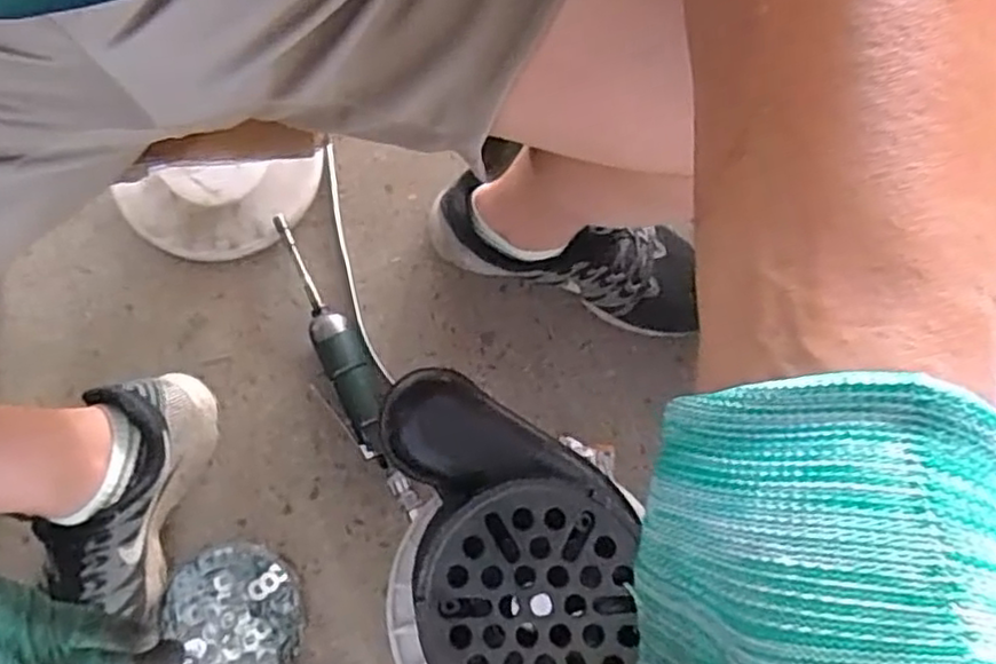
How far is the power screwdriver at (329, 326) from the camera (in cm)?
71.8
